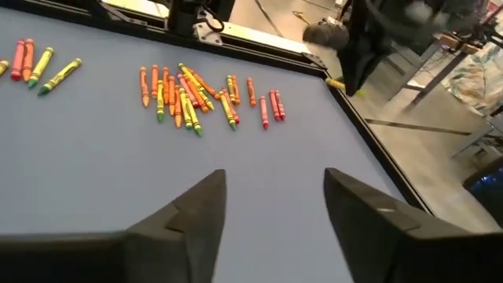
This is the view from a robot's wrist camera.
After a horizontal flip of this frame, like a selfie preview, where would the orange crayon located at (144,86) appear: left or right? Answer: right
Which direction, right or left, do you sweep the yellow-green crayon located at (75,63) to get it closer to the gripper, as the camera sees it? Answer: right
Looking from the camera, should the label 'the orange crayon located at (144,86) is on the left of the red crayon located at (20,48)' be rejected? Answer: yes
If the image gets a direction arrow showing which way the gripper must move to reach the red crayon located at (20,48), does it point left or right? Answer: left
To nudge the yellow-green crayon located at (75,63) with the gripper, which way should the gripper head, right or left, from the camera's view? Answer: left
